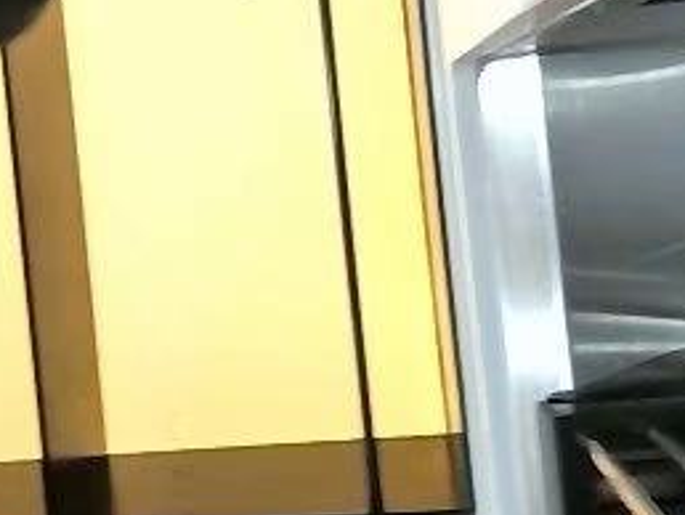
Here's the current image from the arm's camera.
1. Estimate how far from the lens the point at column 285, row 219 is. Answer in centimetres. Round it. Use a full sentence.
The point at column 285, row 219 lies at roughly 65 cm from the camera.
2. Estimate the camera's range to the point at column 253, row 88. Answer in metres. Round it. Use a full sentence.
The range from the camera to the point at column 253, row 88 is 0.63 m.
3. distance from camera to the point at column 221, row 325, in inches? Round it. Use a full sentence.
The point at column 221, row 325 lies at roughly 26 in from the camera.
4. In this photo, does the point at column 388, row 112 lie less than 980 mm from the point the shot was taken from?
yes
